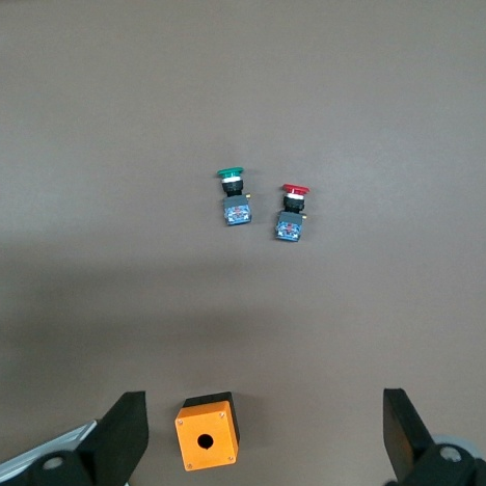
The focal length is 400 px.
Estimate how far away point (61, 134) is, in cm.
57.1
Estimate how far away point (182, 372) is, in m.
0.609
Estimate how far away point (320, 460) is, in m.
0.629
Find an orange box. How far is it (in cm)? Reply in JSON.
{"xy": [208, 430], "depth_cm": 55.2}
